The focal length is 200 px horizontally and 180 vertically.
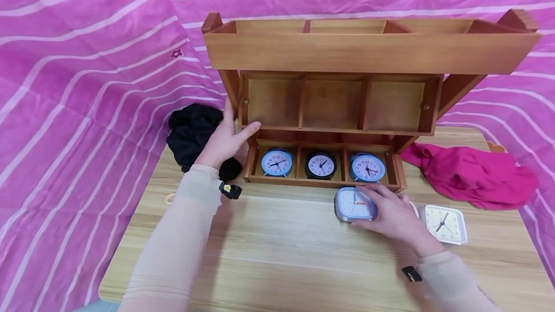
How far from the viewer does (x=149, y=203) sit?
578 mm

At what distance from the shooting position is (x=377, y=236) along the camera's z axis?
1.662 ft

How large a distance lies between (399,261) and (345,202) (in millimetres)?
187

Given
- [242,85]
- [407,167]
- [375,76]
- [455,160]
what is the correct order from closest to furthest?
[375,76], [242,85], [455,160], [407,167]

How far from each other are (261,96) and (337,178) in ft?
1.060

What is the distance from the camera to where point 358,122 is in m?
0.451

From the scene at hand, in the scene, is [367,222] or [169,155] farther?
[169,155]

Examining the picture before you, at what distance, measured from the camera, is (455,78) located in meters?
0.346

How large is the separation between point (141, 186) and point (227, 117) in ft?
1.257

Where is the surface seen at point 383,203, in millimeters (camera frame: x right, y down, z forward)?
(226, 111, 431)

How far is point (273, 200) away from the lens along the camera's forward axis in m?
0.568

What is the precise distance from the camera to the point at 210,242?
0.520 m

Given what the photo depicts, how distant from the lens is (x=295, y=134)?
0.638m

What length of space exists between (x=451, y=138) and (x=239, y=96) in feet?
2.167

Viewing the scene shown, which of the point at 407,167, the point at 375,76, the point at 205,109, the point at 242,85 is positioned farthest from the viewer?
the point at 205,109

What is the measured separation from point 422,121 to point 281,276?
19.13 inches

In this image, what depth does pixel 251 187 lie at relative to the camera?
0.587 metres

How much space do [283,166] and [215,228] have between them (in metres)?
0.255

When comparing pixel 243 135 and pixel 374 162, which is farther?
pixel 374 162

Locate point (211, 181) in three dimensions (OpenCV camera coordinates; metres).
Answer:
(-0.118, 0.050, 0.367)

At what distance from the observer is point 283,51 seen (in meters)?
0.271

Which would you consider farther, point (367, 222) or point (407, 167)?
point (407, 167)

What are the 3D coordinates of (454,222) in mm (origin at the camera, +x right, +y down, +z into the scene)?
(419, 175, 479)
